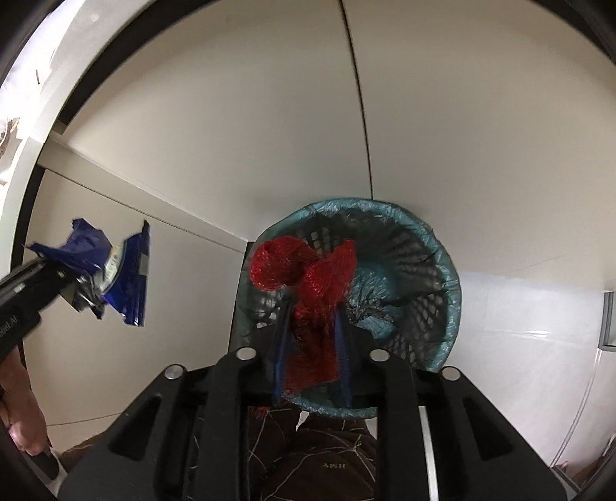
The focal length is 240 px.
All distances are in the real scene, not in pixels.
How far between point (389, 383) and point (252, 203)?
37.2 centimetres

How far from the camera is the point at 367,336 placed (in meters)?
0.09

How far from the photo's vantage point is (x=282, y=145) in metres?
0.20

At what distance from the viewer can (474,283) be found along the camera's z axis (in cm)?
67.0

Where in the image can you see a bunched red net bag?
(308, 278)

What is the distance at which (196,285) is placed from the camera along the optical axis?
0.59m

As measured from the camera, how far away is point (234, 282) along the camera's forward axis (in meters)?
0.76

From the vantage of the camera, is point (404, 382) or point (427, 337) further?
point (427, 337)

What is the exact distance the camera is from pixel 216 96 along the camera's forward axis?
139mm

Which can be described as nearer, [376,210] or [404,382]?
[404,382]

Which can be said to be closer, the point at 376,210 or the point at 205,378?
the point at 205,378

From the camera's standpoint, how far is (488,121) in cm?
10.6

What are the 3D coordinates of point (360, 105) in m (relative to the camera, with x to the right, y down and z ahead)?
(0.030, -0.097, 0.135)

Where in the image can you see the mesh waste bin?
[415,292]

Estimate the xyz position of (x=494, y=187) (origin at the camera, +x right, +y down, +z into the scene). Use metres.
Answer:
(0.173, -0.062, 0.175)

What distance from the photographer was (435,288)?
0.28 m

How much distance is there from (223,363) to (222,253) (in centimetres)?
66.1

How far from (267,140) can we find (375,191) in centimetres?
13.3

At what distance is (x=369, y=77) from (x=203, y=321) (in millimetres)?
711
